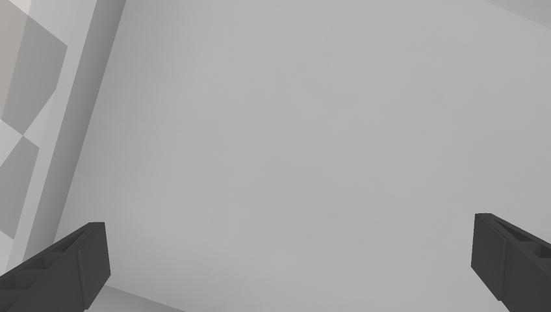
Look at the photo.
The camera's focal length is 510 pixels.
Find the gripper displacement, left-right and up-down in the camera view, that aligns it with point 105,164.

That's 0.08m to the left and 0.00m up.

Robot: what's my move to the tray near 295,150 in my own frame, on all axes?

To get to the tray near 295,150: 0.00m to the right, 0.01m up and 0.08m forward.

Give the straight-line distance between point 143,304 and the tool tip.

Distance is 0.11m.

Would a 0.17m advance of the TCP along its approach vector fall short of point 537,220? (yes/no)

No.

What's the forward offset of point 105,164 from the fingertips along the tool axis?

Estimated 0.08m.

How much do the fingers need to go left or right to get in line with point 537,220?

About 0.11m to the right, I think.

